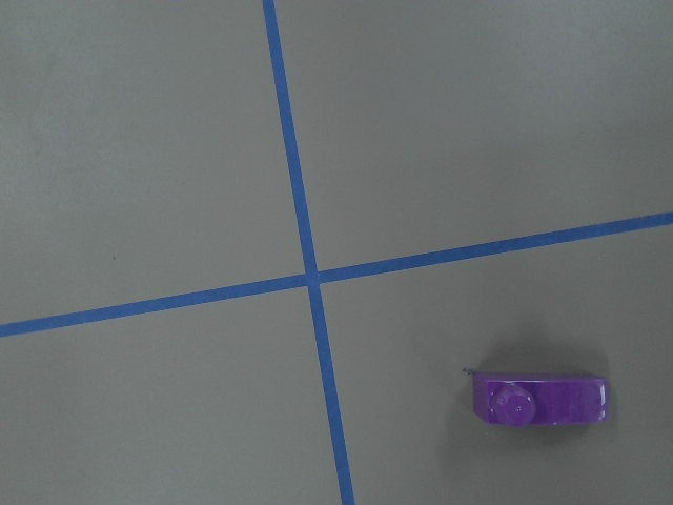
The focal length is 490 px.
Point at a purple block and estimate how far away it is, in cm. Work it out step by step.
Location: (506, 399)
Endpoints: (473, 398), (606, 401)
Apparent size = sqrt((606 - 473)^2 + (401 - 398)^2) = 133 px
True size ≈ 9.2 cm
Distance from the camera = focal length * true size / apparent size = 490 * 9.2 / 133 = 33.9 cm
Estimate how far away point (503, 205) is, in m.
0.393
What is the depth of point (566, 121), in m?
0.397
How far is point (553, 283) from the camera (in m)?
0.385
